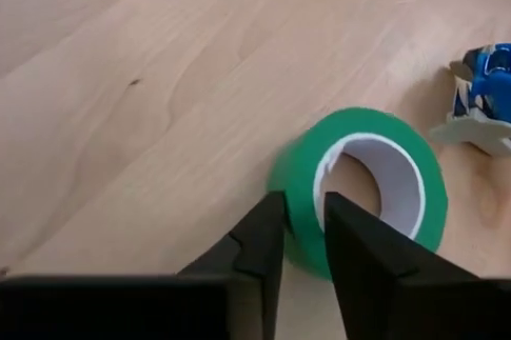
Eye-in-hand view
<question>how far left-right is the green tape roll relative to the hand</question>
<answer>right by 1.6 cm</answer>
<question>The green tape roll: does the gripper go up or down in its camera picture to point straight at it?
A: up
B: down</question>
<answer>A</answer>
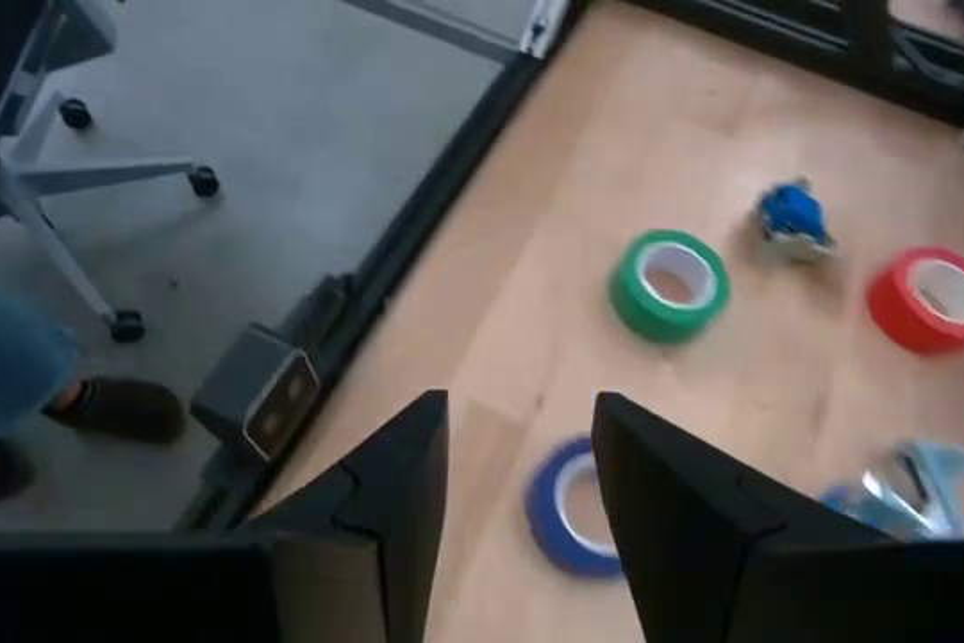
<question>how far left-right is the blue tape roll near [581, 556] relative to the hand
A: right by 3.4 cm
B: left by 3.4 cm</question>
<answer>A</answer>
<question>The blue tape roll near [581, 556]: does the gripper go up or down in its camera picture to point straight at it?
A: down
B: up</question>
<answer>A</answer>
